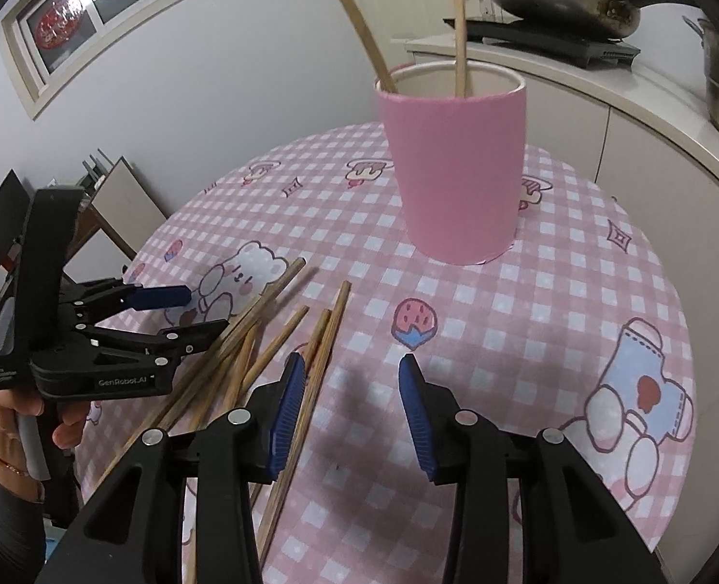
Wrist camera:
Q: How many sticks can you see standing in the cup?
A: There are two sticks standing in the cup.
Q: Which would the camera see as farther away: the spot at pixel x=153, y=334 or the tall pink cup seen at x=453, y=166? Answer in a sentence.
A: Comparing the tall pink cup seen at x=453, y=166 and the spot at pixel x=153, y=334, the more distant object is the spot at pixel x=153, y=334.
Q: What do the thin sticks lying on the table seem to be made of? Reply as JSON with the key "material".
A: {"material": "wood or bamboo"}
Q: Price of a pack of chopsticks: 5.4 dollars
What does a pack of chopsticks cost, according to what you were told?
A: A pack of chopsticks costs 5.4 dollars.
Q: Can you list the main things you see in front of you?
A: I see a pink cup, some thin sticks, a round table with a checked cover, a counter with a pan on it, and black grippers.
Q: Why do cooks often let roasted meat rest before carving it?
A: Resting lets the juices settle back through the meat, so less is lost when it is cut.
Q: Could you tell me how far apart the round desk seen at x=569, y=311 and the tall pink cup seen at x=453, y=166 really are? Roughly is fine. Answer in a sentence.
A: The segment joining the round desk seen at x=569, y=311 and the tall pink cup seen at x=453, y=166 has a length of 11 centimetres.
